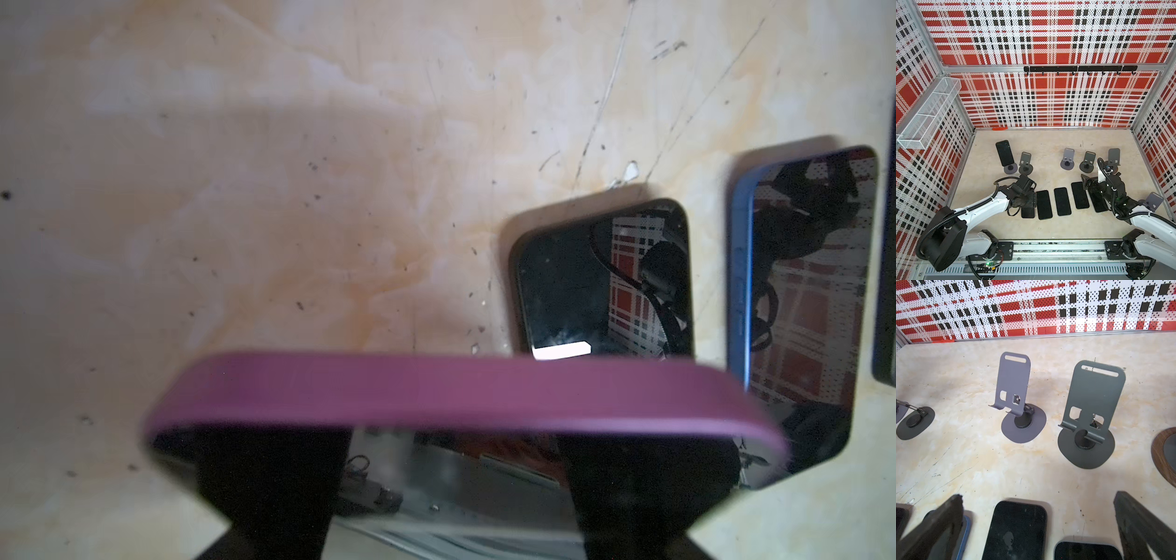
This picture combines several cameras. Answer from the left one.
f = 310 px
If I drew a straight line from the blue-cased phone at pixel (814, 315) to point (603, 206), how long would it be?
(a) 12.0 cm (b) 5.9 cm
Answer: (a)
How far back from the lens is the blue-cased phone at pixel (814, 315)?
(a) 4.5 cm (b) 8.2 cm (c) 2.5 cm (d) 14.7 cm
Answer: (d)
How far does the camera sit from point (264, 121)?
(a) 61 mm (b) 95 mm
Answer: (b)
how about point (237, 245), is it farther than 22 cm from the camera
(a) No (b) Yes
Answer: (a)
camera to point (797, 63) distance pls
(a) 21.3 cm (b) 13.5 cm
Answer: (b)
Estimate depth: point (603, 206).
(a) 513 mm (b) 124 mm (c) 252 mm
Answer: (b)
